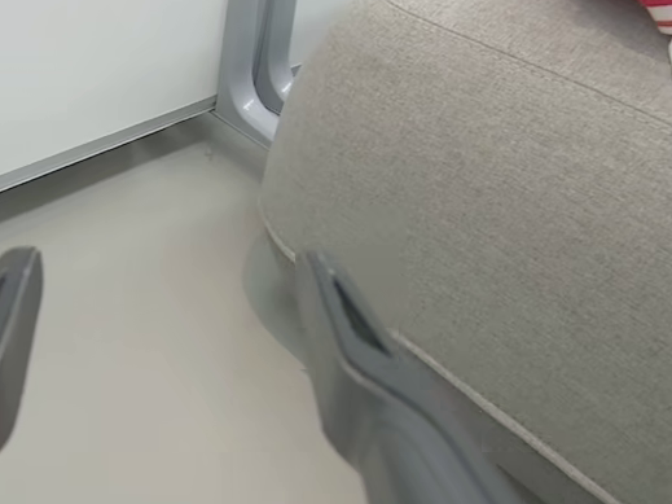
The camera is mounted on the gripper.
**I'm trying to figure out if the spot at (x=576, y=257) or the spot at (x=188, y=429) is closer to the camera. Which?
(A) the spot at (x=188, y=429) (B) the spot at (x=576, y=257)**
B

**How far from the camera would you say the spot at (x=153, y=228) is?
(A) 1.05 m (B) 0.68 m**
B

**what depth is the spot at (x=74, y=64) at
(A) 1.20 m (B) 2.55 m (C) 5.40 m (D) 0.57 m**
D

**Which would the camera see as farther away: the spot at (x=88, y=197) or the spot at (x=585, y=494)?
(A) the spot at (x=88, y=197) (B) the spot at (x=585, y=494)**
A

**Estimate how far from the lens the spot at (x=53, y=355) is.
(A) 0.53 m (B) 1.98 m (C) 3.81 m (D) 1.03 m**
A

